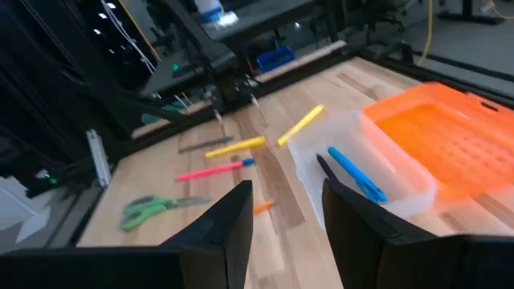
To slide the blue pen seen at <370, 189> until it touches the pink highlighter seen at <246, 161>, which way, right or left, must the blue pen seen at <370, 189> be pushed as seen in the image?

left

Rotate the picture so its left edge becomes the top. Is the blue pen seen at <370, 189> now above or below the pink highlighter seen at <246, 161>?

below

